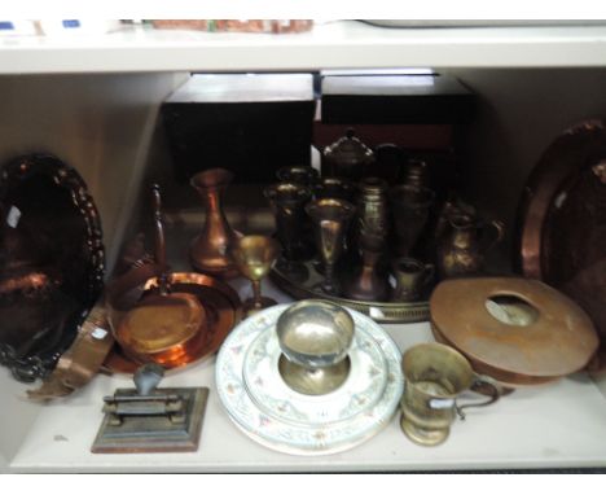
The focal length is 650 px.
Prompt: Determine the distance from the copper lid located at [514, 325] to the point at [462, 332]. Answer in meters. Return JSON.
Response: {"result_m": 0.071}

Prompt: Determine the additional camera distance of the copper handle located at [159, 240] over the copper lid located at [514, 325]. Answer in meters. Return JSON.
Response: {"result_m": 0.160}

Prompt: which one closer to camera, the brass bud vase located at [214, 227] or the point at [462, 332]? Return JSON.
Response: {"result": "point at [462, 332]"}

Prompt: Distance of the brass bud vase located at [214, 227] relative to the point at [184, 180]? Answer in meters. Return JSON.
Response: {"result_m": 0.269}

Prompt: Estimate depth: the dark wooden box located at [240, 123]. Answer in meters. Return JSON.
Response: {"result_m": 1.229}

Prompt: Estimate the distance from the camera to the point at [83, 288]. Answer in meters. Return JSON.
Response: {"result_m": 0.951}

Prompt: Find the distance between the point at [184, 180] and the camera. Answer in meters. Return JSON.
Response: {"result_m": 1.327}

